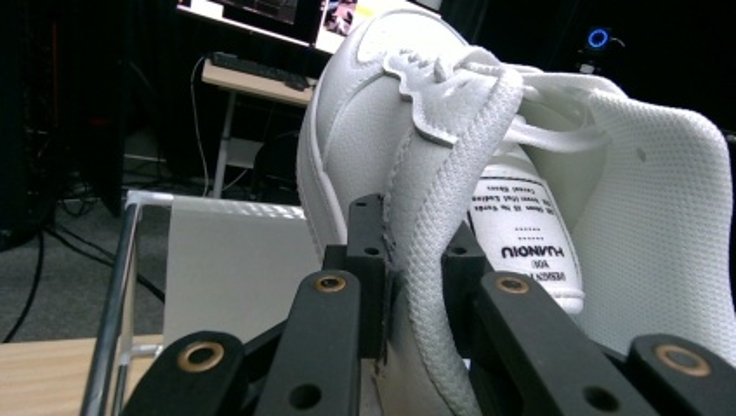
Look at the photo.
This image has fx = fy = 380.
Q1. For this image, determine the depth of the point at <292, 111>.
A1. roughly 2.025 m

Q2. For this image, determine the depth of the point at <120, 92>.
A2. roughly 1.289 m

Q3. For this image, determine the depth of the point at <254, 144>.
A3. roughly 1.939 m

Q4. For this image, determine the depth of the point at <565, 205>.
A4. roughly 0.124 m

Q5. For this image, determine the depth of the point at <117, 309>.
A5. roughly 0.209 m

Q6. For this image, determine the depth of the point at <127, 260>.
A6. roughly 0.248 m

